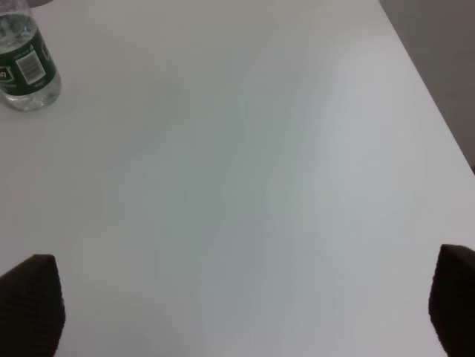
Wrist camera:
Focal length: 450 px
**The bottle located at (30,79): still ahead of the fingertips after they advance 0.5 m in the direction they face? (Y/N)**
N

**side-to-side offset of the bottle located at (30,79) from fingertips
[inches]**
8 to the left

